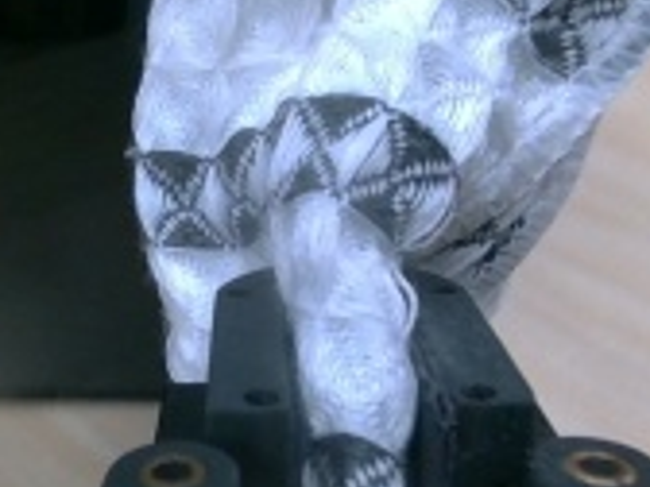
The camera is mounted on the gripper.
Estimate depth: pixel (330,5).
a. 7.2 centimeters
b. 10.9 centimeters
b.
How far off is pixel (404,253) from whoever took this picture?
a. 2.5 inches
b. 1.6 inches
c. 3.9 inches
c.
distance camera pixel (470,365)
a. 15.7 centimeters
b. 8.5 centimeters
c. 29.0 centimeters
b.
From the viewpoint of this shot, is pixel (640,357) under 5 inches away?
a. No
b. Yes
a.
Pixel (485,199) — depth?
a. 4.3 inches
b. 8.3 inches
a.
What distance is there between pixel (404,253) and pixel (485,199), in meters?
0.015 meters.
